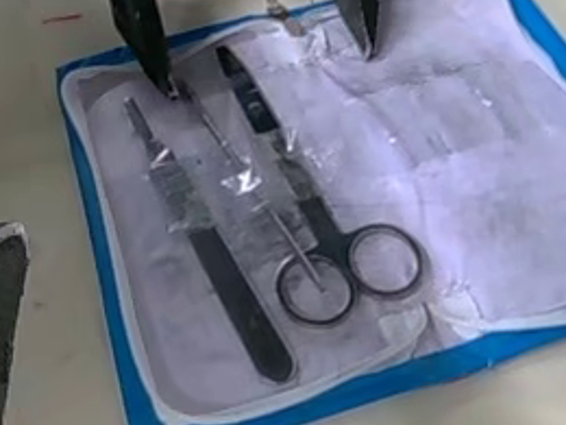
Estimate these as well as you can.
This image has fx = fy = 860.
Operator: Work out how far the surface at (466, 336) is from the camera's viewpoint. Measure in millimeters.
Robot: 237 millimeters
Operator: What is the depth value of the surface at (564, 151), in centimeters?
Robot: 27.8 centimeters
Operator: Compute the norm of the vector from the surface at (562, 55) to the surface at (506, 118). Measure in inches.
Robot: 1.6 inches
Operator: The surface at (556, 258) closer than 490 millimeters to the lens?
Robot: yes
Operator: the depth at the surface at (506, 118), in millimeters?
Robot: 288 millimeters
